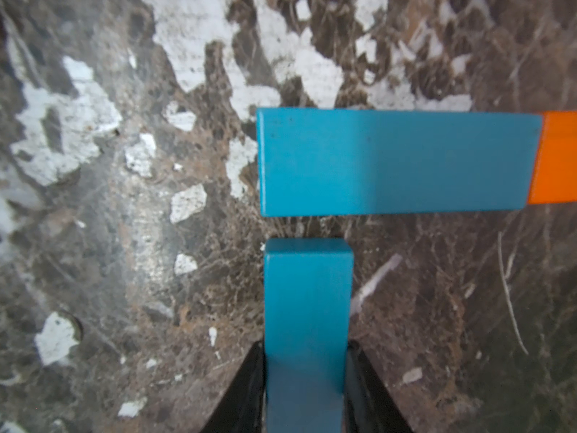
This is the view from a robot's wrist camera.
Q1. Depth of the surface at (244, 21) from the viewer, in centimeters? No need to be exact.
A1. 7 cm

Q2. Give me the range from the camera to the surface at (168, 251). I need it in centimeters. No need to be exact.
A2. 9 cm

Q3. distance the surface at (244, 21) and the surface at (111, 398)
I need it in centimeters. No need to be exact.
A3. 14 cm

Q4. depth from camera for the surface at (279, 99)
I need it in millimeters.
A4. 80 mm

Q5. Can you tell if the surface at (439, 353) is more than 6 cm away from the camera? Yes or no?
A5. yes

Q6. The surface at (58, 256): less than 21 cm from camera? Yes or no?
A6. yes

